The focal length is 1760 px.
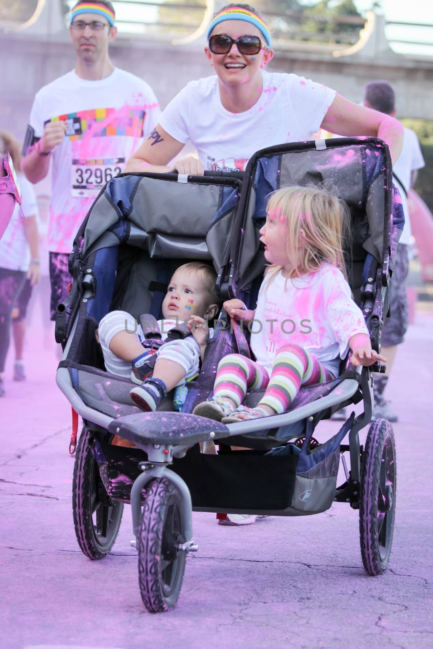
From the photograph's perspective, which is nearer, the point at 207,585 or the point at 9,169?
the point at 207,585

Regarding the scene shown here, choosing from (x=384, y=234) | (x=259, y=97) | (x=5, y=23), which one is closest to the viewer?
(x=384, y=234)

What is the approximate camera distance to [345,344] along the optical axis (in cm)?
562

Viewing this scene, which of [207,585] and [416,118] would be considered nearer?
[207,585]

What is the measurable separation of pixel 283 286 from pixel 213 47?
1586mm

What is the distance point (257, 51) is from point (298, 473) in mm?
2725

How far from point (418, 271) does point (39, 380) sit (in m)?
42.4

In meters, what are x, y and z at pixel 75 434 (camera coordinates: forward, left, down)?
(5.78, 0.46, 0.36)

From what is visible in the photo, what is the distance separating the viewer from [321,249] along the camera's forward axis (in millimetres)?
6058

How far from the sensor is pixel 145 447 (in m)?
4.71

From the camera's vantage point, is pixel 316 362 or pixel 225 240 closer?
pixel 316 362

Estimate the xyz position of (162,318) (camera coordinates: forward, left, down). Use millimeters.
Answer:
(6829, 211, -23)

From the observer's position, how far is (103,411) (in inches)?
207

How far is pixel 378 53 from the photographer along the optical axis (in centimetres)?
4050

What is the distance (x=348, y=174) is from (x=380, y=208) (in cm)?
26

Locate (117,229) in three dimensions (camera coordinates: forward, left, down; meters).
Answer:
(6.58, 0.37, -0.36)

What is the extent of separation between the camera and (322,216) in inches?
241

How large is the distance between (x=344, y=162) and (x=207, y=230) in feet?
2.05

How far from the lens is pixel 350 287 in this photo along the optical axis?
20.1 feet

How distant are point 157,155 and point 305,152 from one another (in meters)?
1.18

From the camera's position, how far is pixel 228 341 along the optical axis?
615 cm

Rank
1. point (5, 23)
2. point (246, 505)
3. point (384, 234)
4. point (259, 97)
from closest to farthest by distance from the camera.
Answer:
point (246, 505)
point (384, 234)
point (259, 97)
point (5, 23)

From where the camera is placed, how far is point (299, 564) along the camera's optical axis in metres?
5.78
